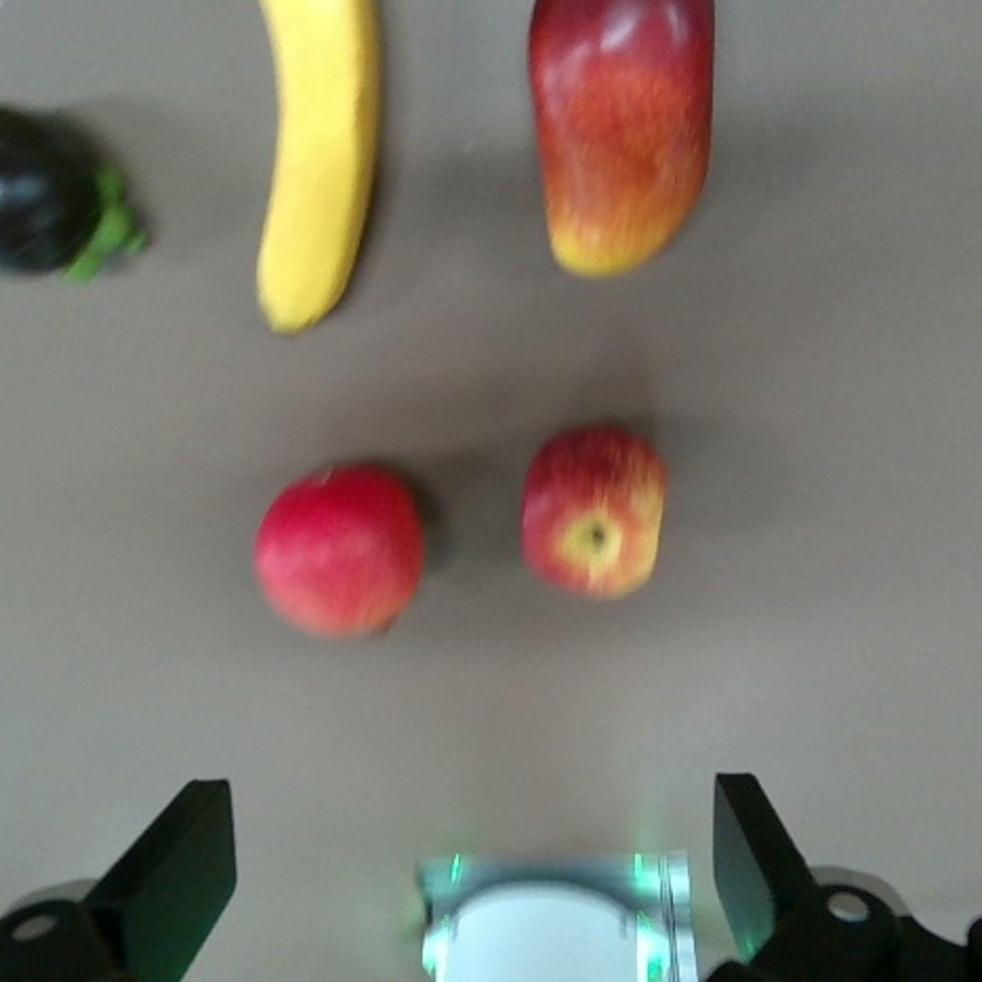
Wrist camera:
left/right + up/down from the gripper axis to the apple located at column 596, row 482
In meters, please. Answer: Right by 0.038 m, up by 0.048 m.
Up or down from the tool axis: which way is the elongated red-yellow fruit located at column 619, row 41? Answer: Up.
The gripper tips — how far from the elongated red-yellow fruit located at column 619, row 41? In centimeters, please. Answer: 22.2 cm.
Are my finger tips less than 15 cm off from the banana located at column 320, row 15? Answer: No.
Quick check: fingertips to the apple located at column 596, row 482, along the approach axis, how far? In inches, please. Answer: 7.3 in.
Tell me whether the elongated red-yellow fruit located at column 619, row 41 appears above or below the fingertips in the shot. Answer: Above.
